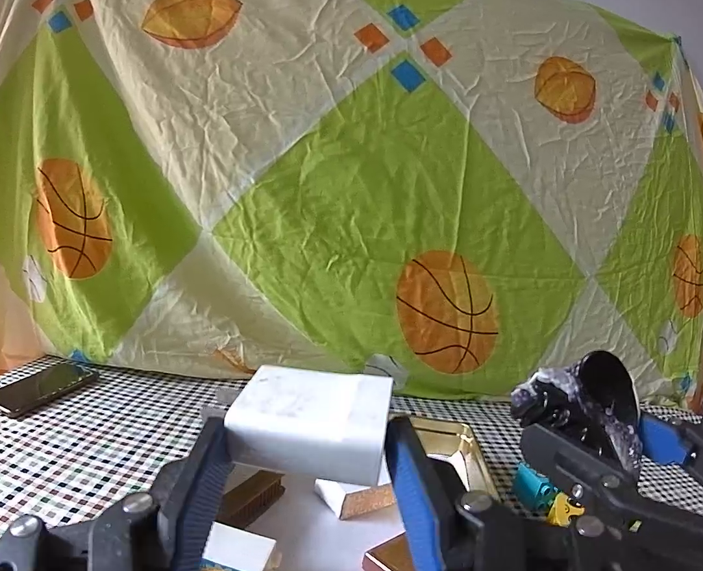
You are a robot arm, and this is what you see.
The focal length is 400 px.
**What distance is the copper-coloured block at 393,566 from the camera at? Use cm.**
Roughly 18.5 centimetres.

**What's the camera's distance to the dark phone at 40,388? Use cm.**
Roughly 34.7 centimetres.

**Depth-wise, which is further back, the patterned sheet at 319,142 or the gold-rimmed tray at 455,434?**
The patterned sheet.

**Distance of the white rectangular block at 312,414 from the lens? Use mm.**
Roughly 111 millimetres.

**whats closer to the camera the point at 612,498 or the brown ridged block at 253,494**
The point at 612,498.

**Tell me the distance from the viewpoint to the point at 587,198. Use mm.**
Roughly 532 millimetres.

